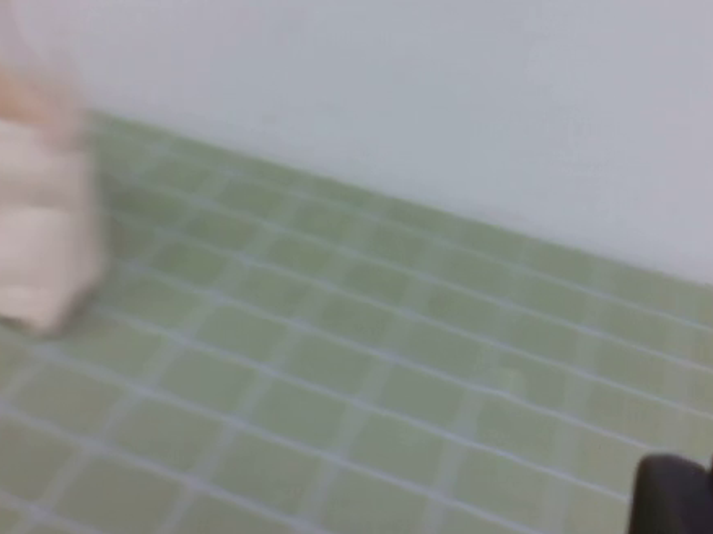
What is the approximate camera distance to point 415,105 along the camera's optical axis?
0.60 meters

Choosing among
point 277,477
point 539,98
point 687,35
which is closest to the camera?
point 277,477

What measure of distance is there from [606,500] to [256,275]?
212 mm

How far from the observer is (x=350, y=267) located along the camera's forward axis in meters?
0.56

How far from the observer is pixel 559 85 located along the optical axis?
0.57 metres

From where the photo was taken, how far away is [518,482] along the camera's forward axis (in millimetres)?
451

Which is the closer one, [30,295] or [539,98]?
[30,295]

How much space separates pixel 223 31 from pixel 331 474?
30.8 centimetres

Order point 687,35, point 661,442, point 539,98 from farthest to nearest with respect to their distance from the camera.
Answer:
1. point 539,98
2. point 687,35
3. point 661,442

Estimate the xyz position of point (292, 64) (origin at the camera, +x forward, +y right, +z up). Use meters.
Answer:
(0.613, -0.040, 0.126)

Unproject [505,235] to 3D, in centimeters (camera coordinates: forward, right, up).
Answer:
(61.9, 9.2, 2.0)

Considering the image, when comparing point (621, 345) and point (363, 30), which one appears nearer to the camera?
point (621, 345)

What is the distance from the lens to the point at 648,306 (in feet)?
1.92

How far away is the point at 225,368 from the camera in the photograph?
0.47 metres

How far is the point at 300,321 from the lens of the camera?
51.2cm

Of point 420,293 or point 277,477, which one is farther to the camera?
point 420,293

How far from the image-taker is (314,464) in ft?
1.43

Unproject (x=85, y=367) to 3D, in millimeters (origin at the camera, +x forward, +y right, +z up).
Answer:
(455, -126, -47)

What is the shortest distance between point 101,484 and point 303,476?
0.09 metres

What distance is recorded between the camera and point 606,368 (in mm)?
530

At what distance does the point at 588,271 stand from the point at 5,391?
13.58 inches

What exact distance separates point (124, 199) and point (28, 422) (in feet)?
0.60
